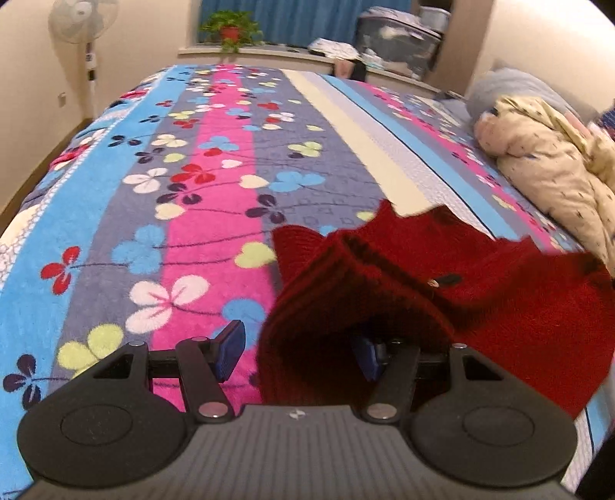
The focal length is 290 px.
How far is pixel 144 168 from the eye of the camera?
395mm

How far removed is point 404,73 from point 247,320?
7.697 feet

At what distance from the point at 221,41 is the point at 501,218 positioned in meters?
1.872

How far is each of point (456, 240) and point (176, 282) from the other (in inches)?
13.08

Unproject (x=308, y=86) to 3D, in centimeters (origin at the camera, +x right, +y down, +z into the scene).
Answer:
(3.9, -67.8, 99.4)

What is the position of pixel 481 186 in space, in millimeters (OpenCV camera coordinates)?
(477, -185, 624)

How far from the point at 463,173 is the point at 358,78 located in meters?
1.485

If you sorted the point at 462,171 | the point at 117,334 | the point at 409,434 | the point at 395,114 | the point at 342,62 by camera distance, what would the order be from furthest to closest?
the point at 342,62 > the point at 395,114 > the point at 462,171 > the point at 117,334 > the point at 409,434

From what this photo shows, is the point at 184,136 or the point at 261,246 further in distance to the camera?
the point at 184,136

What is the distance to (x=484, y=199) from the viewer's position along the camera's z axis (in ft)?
1.862

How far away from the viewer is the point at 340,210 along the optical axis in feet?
1.300

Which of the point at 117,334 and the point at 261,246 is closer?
the point at 117,334

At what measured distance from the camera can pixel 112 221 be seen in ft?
0.973

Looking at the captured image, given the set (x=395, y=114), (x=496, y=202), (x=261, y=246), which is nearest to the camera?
(x=261, y=246)

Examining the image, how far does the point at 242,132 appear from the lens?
1.782ft

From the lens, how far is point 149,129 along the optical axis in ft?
1.655

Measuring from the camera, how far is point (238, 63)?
5.077 ft

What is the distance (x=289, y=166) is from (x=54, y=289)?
0.392 m

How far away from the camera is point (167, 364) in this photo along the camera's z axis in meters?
0.085

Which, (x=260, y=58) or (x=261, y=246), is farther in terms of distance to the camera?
(x=260, y=58)

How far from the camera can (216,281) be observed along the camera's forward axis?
27.0 cm

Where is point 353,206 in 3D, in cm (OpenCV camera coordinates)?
(8.0, -7.5, 40.9)

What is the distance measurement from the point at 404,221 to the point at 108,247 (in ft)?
1.204
